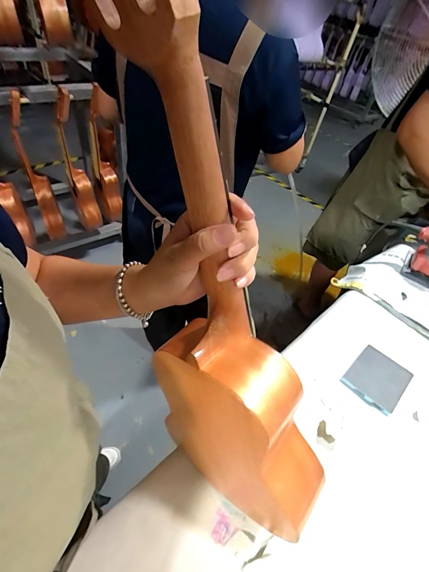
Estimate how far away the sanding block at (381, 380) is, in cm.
60.1
